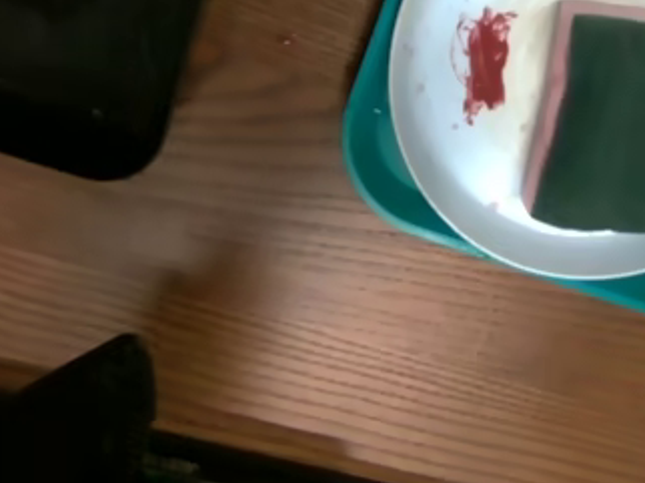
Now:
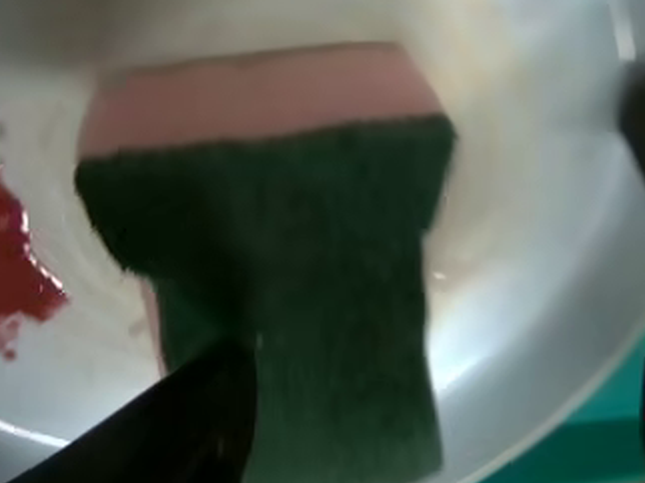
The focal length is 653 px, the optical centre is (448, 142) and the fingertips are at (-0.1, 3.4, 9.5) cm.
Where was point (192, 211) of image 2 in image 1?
[607, 45]
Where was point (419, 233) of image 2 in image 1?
out of view
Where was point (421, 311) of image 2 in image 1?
out of view
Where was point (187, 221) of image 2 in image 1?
[604, 48]
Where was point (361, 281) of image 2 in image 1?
out of view
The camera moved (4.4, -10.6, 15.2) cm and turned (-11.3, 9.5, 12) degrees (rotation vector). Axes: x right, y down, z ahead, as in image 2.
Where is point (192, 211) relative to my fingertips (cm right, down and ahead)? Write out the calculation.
In image 1: (607, 45)
Lens distortion: small
With the camera's turn undone = (607, 45) rotated by (11.3, -9.5, -12) degrees = (464, -109)
Disparity in y = -109 - 211 = -320 px
Pixels from centre = -109 - 142 = -251 px
Depth = (focal length * move down - pixels from centre * move ahead) / disparity = (653 * (-10.6) - (-251) * 15.2) / (-320) = (-6921.8 - (-3815.2)) / (-320) = -3106.6 / (-320) = 9.7 cm
Right of the camera = (x - centre x) * depth / focal length = (192 - 448) * 9.7 / 653 = -3.8 cm
Down from the camera = (y - centre y) * depth / focal length = (211 - 142) * 9.7 / 653 = 1.0 cm
From the fingertips = (right, down, depth) - fingertips = (-3.8, 1.0, 9.7) - (-0.1, 3.4, 9.5) = (-3.7, -2.4, 0.2) cm
If I closed now, would that point be between the fingertips? no
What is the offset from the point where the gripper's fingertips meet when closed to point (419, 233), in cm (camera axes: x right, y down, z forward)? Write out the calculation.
In image 1: out of view, so can't triangulate
Depth ≈ 11.2 cm
Right of the camera = (x - centre x) * depth / focal length = (419 - 448) * 11.2 / 653 = -0.5 cm
Down from the camera = (y - centre y) * depth / focal length = (233 - 142) * 11.2 / 653 = 1.6 cm
From the fingertips = (right, down, depth) - fingertips = (-0.5, 1.6, 11.2) - (-0.1, 3.4, 9.5) = (-0.4, -1.8, 1.7) cm
If I closed now, would that point be between the fingertips? no
